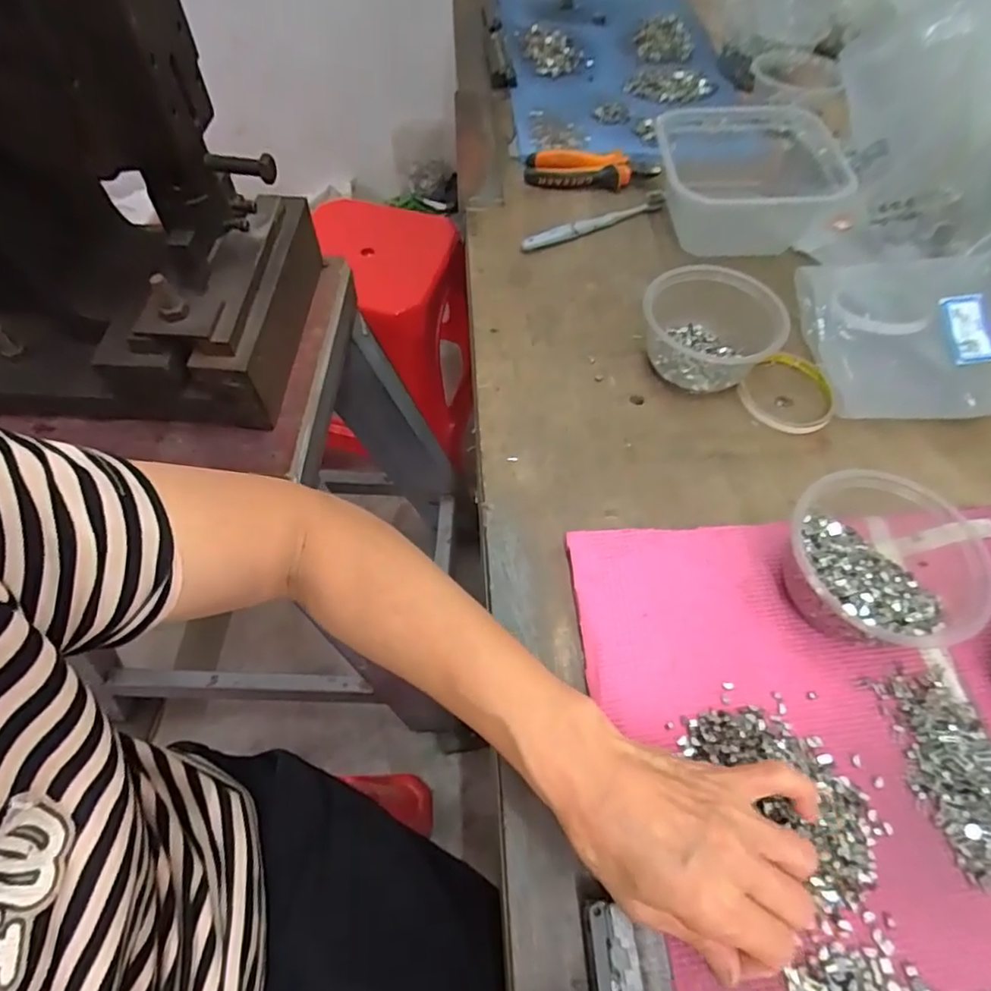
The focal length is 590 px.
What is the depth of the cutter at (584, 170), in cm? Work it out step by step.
Edges: (525, 167), (660, 173)
Real size parallel to the image plane ≈ 15.7 cm
Size in the image = sqrt((660 - 525)^2 + (173 - 167)^2) = 135 px
Distance = focal length * real size / size in the image = 590 * 15.7 / 135 = 68.6 cm
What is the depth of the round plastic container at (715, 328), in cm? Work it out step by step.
Edges: (644, 328), (790, 328)
Real size parallel to the image plane ≈ 12.8 cm
Size in the image = 790 - 644 = 146 px
Distance = focal length * real size / size in the image = 590 * 12.8 / 146 = 51.7 cm
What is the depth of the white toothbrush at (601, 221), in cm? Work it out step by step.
Edges: (520, 249), (665, 198)
Real size parallel to the image plane ≈ 16.7 cm
Size in the image = sqrt((665 - 520)^2 + (249 - 198)^2) = 154 px
Distance = focal length * real size / size in the image = 590 * 16.7 / 154 = 64.0 cm
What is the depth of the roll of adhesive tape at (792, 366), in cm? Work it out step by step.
Edges: (737, 393), (832, 394)
Real size parallel to the image plane ≈ 8.4 cm
Size in the image = sqrt((832 - 737)^2 + (394 - 393)^2) = 95 px
Distance = focal length * real size / size in the image = 590 * 8.4 / 95 = 52.2 cm
